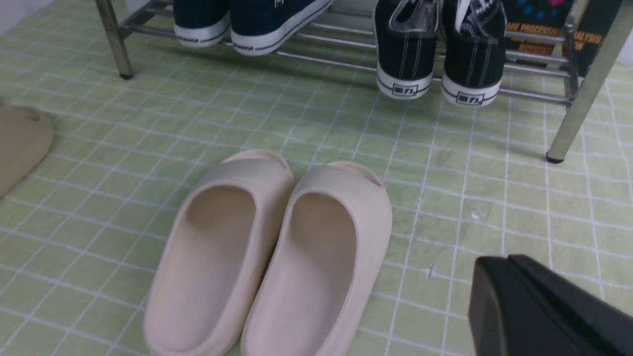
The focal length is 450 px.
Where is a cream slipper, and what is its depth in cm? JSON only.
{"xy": [227, 224], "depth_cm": 47.4}
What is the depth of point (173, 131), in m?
0.640
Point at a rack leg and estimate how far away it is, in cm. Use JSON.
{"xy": [121, 53], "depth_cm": 73.0}
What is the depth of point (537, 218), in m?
0.520
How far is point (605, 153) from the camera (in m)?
0.596
